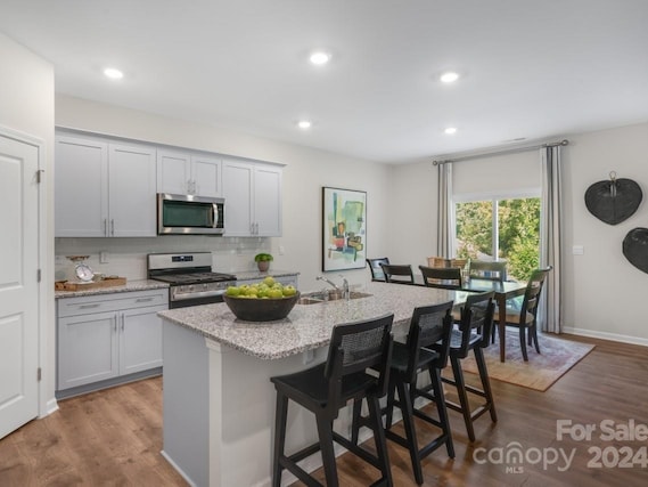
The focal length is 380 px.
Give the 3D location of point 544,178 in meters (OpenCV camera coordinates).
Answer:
(2.93, -0.86, 5.21)

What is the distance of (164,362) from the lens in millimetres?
2166

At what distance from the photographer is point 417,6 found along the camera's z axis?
2.21 m

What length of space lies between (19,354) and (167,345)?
131cm

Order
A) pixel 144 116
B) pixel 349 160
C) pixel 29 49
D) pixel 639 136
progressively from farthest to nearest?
1. pixel 349 160
2. pixel 639 136
3. pixel 144 116
4. pixel 29 49

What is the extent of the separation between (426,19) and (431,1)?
176 mm

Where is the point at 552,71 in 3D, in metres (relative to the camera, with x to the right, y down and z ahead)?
(1.80, -1.36, 3.09)

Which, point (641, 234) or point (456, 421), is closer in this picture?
point (456, 421)

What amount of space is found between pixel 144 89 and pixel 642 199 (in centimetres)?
551

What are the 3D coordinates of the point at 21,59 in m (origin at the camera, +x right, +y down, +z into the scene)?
(-2.08, -1.26, 2.55)

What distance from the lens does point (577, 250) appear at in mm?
5071

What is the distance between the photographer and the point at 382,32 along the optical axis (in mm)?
2485

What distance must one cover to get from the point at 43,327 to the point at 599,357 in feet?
17.2

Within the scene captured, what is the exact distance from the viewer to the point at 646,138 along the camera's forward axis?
459 cm

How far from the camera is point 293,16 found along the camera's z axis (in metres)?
2.28

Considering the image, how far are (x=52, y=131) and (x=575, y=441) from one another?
4238 millimetres

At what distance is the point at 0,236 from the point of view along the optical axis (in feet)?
7.89

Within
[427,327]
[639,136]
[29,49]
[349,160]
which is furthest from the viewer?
[349,160]

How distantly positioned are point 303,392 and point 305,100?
2.86m

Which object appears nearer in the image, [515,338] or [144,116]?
[144,116]

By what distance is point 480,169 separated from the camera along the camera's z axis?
5.97 meters

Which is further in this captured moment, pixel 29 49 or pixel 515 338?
pixel 515 338

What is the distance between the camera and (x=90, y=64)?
9.28 ft
